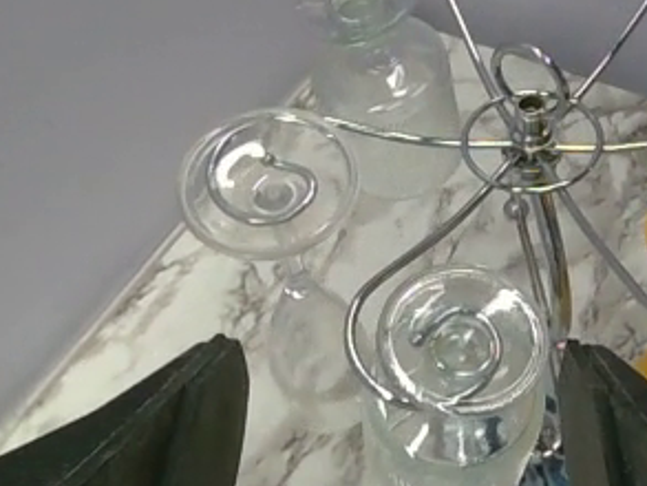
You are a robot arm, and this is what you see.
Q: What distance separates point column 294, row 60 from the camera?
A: around 85.2 cm
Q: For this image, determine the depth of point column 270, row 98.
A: around 84.4 cm
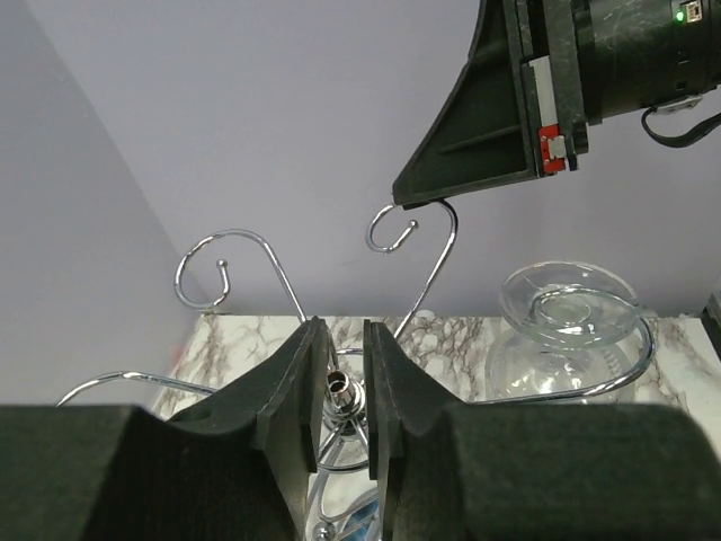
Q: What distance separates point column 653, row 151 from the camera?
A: around 45.6 cm
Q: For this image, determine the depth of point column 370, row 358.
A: around 11.1 cm
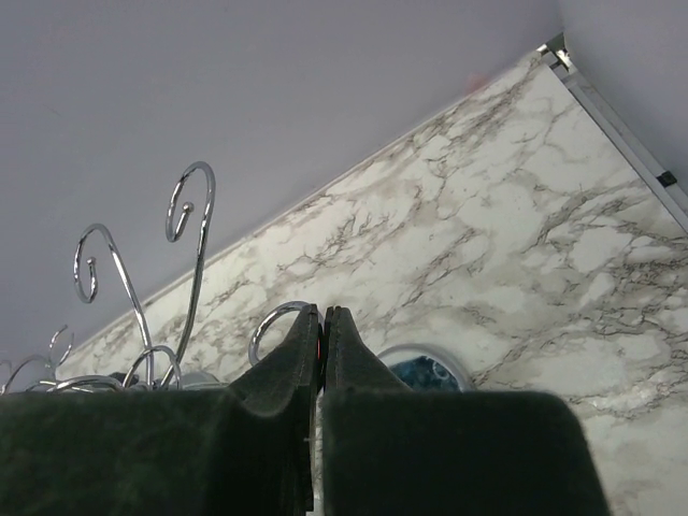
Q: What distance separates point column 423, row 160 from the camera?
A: around 58.2 cm
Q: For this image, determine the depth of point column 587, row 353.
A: around 39.9 cm
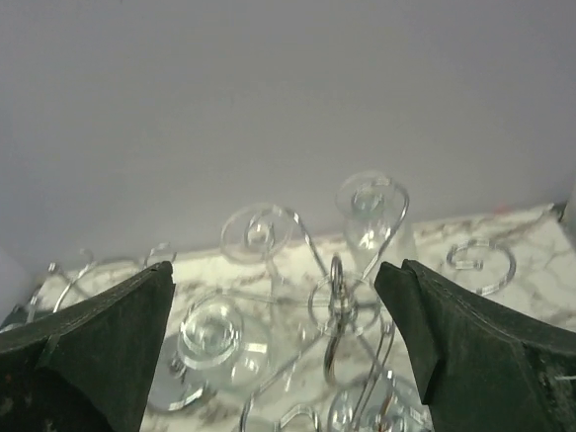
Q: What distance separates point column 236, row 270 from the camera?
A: around 79.6 cm
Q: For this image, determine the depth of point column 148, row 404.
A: around 62.4 cm
